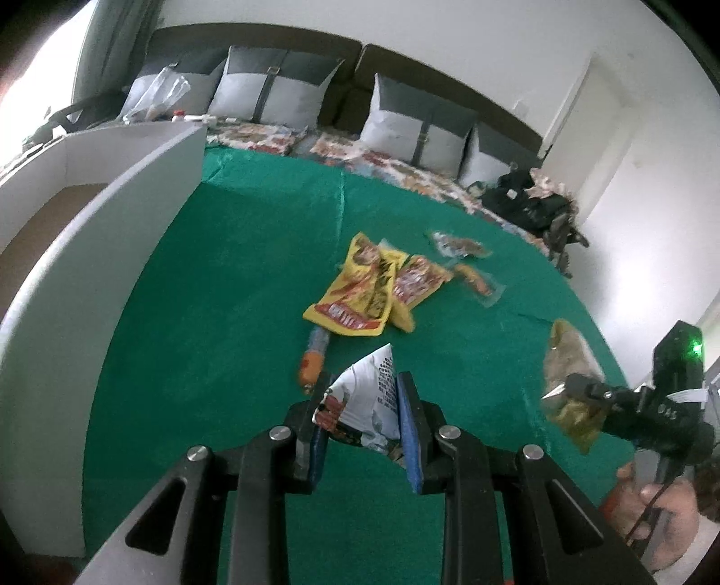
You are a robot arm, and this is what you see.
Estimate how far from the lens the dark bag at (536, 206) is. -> approximately 119.3 centimetres
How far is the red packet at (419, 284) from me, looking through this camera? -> approximately 31.6 centimetres
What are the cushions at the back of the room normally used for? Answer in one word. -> Comfort
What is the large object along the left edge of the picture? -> It is a large white box with an open top.
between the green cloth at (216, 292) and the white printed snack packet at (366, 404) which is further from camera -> the green cloth
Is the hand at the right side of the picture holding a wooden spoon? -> No, the hand is holding a black gripper device, not a wooden spoon.
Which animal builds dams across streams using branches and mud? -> Beavers build dams across streams using branches and mud.
